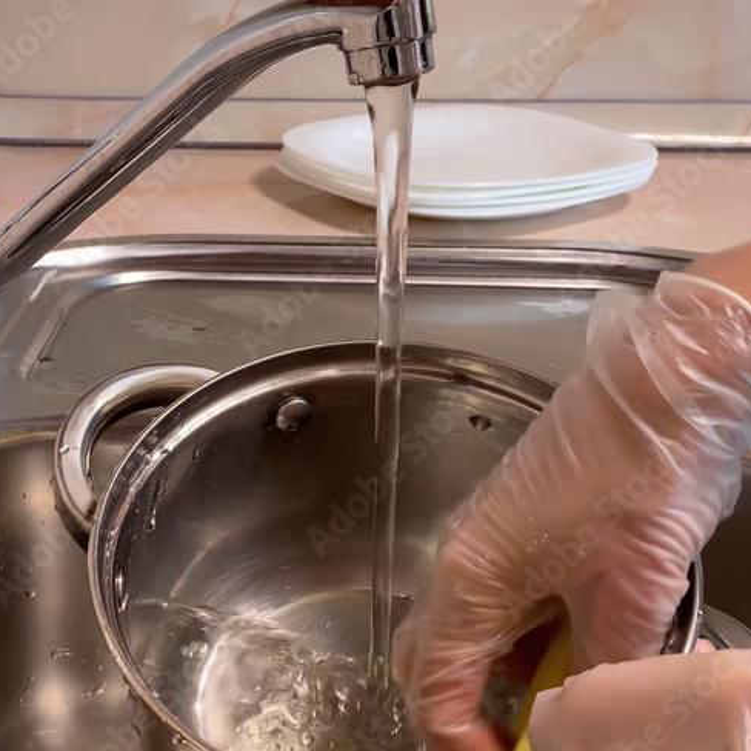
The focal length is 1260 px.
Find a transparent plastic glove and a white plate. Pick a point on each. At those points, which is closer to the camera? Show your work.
Transparent plastic glove: at (597, 504), depth ≈ 44.8 cm
White plate: at (450, 194), depth ≈ 71.3 cm
Comparison: 44.8 < 71.3
Answer: transparent plastic glove
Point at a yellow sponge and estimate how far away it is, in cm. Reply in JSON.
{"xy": [539, 684], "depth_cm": 48.7}
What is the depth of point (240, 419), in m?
0.522
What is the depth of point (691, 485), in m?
0.444
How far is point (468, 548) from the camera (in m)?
0.463
